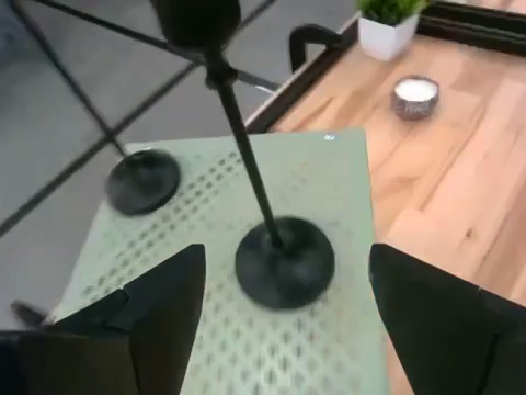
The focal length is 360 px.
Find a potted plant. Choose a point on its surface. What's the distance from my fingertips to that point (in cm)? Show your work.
Where the fingertips would meet: at (290, 263), depth: about 11.0 cm
Potted plant: at (388, 21), depth: about 52.5 cm
Forward = object depth - fingertip depth = 52.5 - 11.0 = 41.5 cm
Right of the fingertips: about 18.5 cm
Down from the fingertips: about -28.6 cm
Straight-line distance = sqrt(forward^2 + right^2 + down^2) = sqrt(41.5^2 + 18.5^2 + (-28.6)^2) = 53.7 cm
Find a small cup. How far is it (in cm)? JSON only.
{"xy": [416, 89], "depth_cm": 48.7}
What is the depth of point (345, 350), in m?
0.213
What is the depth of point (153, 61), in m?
2.233
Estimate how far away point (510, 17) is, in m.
0.561
